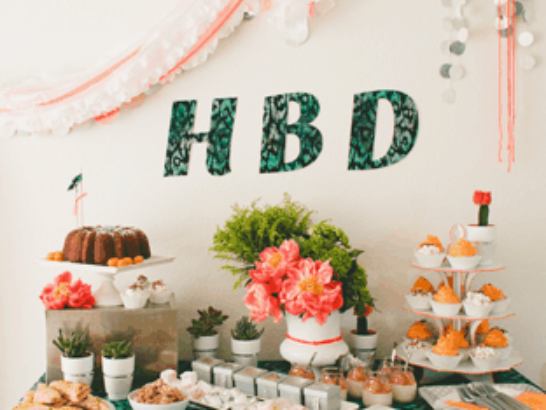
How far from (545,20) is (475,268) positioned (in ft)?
2.84

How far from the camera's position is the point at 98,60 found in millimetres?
1907

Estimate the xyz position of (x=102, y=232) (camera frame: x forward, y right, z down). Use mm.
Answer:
(1685, -495, 78)

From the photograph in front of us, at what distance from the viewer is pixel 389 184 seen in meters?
1.98

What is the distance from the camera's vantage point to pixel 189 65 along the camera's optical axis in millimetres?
1906

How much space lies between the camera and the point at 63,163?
1.95 m

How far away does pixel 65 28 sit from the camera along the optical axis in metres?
1.94

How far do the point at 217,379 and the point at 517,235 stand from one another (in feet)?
3.46

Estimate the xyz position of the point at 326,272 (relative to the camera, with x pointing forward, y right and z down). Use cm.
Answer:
(159, 13, 17)

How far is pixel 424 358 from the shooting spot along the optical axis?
1.74 meters

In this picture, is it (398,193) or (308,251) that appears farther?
(398,193)

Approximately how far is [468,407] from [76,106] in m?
1.41

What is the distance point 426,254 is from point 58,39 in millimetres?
1367

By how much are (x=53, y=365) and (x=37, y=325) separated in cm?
43

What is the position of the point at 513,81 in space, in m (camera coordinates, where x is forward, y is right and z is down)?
(1.97, 0.76, -0.40)

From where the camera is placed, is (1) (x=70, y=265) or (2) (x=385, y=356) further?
(2) (x=385, y=356)

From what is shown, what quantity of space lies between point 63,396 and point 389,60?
1396 mm

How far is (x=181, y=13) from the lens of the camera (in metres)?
1.87

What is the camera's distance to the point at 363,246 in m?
1.98

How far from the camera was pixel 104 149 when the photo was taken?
195 centimetres
